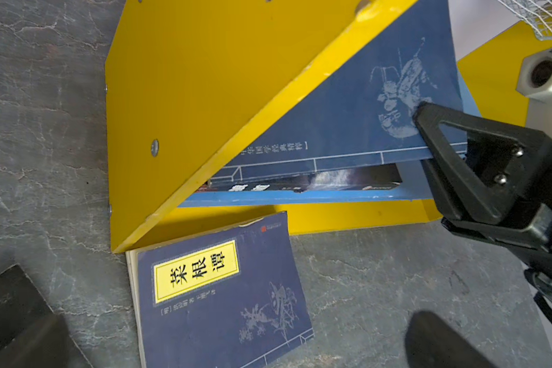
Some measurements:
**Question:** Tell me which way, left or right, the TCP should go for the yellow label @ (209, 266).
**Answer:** left

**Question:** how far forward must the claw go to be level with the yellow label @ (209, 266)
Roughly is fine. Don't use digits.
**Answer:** eighteen centimetres

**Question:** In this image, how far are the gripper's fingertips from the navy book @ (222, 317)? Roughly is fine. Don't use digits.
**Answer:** twenty-six centimetres

